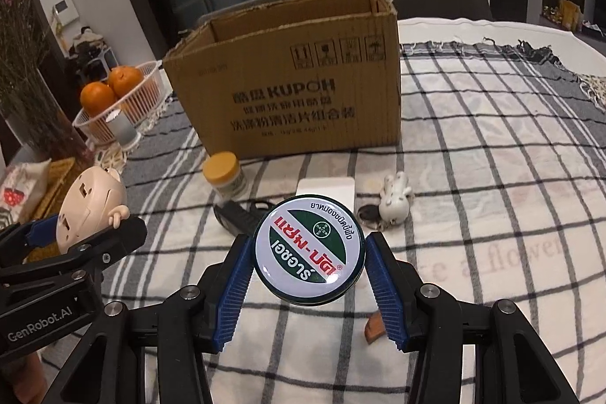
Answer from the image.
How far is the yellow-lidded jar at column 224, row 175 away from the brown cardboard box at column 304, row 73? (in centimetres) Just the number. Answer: 12.6
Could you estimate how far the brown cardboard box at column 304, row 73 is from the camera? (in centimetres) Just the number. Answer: 23.4
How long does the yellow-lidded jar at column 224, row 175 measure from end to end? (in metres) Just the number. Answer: 0.051
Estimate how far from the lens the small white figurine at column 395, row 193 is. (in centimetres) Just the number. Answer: 22.3
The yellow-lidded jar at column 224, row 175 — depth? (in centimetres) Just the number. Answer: 26.5
